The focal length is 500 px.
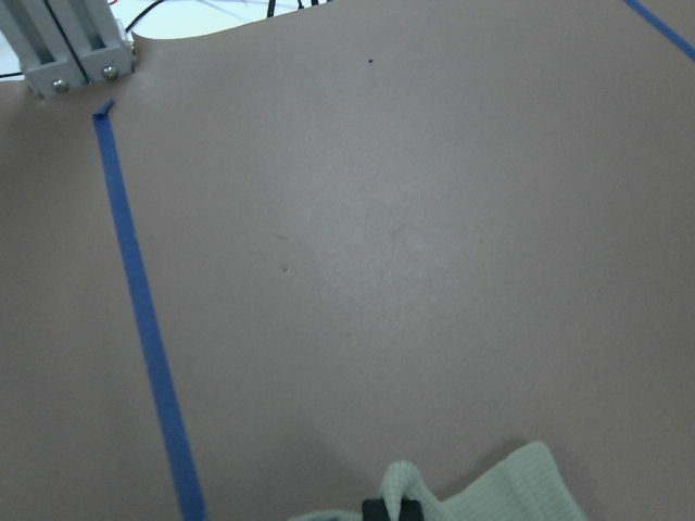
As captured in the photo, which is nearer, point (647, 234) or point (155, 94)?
point (647, 234)

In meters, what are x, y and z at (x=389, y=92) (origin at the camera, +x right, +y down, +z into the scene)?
(0.028, -0.113, 0.342)

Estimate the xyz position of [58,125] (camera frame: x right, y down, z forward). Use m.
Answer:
(-0.190, -0.087, 0.328)

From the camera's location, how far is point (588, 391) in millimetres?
233

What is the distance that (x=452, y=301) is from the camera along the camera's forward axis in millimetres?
259

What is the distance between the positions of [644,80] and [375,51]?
0.187 metres

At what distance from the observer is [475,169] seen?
1.001ft

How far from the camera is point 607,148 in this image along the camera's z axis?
31.2 centimetres

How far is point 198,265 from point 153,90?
5.85 inches

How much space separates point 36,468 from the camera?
8.61 inches

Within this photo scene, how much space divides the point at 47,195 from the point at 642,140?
366 mm

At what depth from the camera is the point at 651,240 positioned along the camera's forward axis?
0.276 metres

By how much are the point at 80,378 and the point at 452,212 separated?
211mm

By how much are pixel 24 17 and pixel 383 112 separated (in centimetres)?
22.2

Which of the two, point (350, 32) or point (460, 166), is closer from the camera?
point (460, 166)

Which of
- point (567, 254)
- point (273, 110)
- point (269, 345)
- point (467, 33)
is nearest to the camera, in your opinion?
point (269, 345)

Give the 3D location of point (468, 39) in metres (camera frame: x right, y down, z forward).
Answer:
(0.088, -0.162, 0.369)

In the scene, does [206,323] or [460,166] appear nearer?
[206,323]

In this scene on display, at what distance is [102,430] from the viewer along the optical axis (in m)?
0.227

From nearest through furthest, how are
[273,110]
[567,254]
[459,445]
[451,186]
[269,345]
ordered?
[459,445]
[269,345]
[567,254]
[451,186]
[273,110]

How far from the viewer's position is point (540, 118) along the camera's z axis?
1.072 ft

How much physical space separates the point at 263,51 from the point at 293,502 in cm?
29.9

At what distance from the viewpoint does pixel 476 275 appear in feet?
0.875
